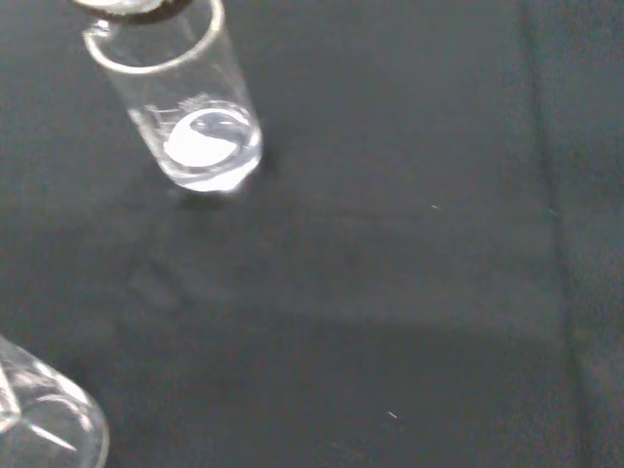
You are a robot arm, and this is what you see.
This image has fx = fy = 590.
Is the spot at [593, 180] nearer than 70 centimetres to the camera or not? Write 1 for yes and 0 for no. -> 1
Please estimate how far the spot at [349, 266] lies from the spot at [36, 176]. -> 21.6 centimetres.
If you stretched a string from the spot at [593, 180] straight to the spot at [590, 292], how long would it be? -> 7.0 centimetres.
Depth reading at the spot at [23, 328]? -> 32.8 centimetres.
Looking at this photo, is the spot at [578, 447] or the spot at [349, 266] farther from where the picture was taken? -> The spot at [349, 266].
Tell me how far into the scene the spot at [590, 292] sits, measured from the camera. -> 29.6 centimetres.
